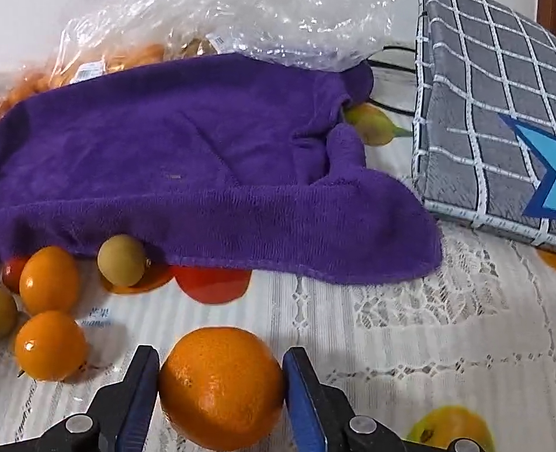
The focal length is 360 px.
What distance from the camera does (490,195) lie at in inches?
6.51

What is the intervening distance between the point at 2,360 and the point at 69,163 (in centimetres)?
17.3

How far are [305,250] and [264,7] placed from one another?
0.888 feet

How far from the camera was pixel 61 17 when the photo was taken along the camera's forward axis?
1.200 feet

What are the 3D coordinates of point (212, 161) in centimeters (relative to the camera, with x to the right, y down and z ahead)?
(-4.1, -4.2, 22.7)

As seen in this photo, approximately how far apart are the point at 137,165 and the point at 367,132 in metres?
0.167

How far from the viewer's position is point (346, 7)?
27.3 centimetres

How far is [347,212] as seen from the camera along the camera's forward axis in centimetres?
14.9

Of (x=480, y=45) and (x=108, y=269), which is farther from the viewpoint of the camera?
(x=480, y=45)

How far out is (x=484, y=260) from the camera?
0.532 ft

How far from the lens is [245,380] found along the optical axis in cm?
8.9

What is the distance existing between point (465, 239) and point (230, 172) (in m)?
0.140

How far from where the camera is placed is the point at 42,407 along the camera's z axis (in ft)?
0.394

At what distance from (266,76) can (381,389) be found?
253 millimetres

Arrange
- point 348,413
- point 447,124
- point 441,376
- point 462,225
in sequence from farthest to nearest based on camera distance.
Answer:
point 447,124 > point 462,225 > point 441,376 > point 348,413

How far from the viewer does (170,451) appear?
110 millimetres

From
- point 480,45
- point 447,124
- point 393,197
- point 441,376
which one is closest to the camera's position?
point 441,376

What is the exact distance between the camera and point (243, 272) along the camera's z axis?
0.559 feet

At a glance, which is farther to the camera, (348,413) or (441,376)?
(441,376)

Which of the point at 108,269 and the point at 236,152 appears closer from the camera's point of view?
the point at 108,269

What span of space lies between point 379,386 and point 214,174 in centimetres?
15.1

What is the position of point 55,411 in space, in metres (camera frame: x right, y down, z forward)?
(-0.095, 0.080, 0.119)

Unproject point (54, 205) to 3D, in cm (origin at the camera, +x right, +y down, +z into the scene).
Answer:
(-11.5, -1.3, 16.1)
